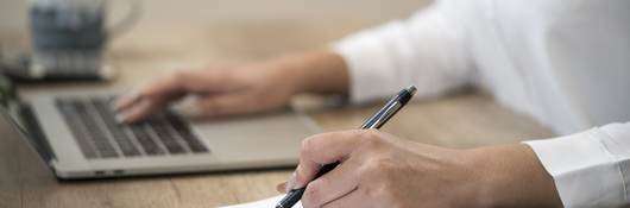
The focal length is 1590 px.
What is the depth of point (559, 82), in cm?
146.4
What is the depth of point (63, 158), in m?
1.381
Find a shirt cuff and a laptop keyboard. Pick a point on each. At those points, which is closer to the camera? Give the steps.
Shirt cuff: at (367, 65), depth ≈ 168.9 cm
Laptop keyboard: at (125, 136), depth ≈ 148.3 cm
Depths: 148.3 < 168.9
Answer: laptop keyboard
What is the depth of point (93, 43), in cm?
178.3
